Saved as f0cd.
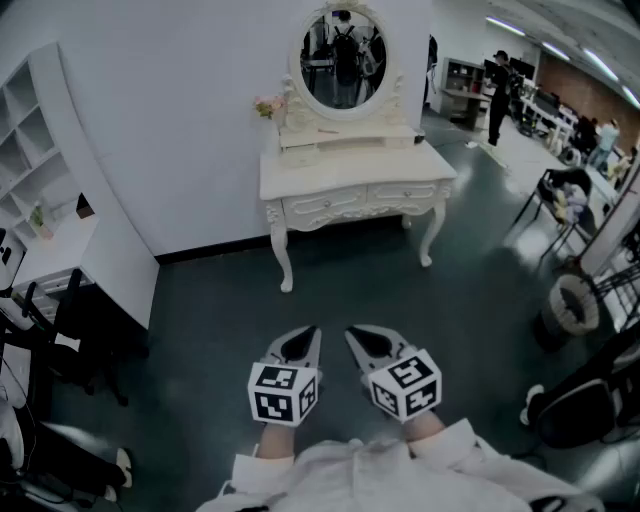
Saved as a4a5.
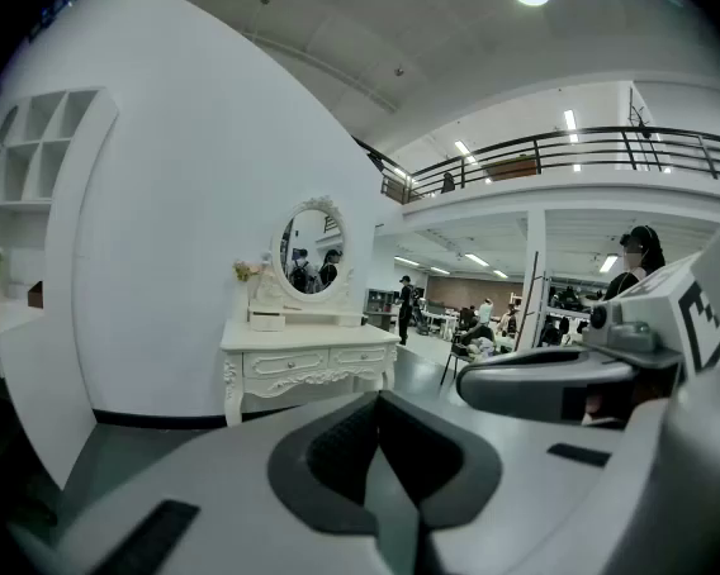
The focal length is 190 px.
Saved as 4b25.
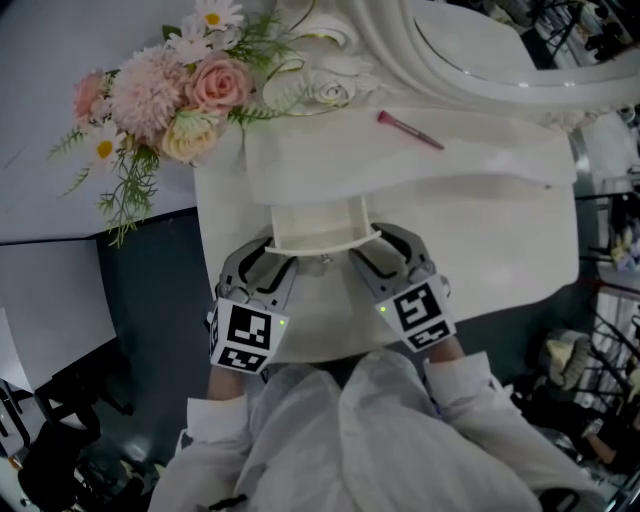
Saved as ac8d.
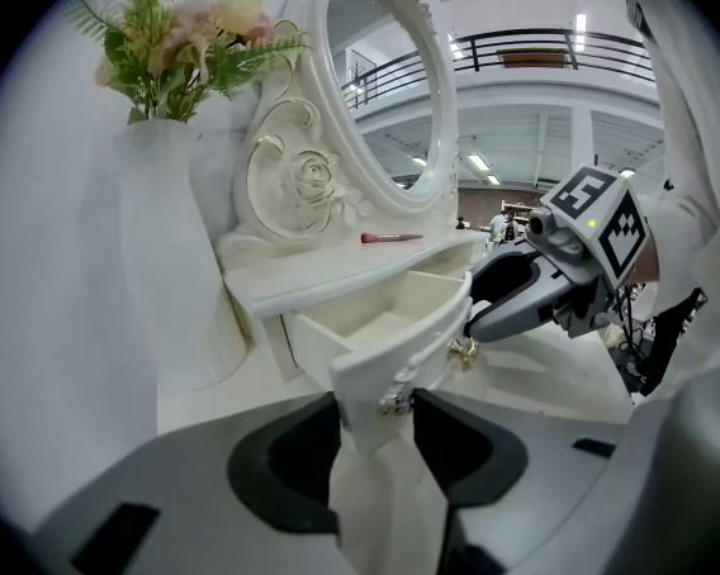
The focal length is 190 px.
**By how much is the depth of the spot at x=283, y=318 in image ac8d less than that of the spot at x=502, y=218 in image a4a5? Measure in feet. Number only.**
7.7

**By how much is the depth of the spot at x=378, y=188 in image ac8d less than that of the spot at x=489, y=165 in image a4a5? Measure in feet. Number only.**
7.8

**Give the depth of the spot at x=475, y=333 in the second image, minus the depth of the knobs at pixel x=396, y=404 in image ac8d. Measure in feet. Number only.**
7.0

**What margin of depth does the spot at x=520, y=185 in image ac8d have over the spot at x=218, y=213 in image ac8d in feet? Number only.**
12.4

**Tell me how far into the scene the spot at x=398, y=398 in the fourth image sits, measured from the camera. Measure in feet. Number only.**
0.3

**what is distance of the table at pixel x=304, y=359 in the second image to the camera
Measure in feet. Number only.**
2.8

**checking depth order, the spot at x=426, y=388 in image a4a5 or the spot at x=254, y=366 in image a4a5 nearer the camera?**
spot at x=254, y=366 in image a4a5

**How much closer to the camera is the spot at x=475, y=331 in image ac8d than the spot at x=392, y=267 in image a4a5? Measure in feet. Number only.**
15.8

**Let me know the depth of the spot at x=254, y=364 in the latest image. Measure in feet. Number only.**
0.6

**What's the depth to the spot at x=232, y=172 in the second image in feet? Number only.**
3.0

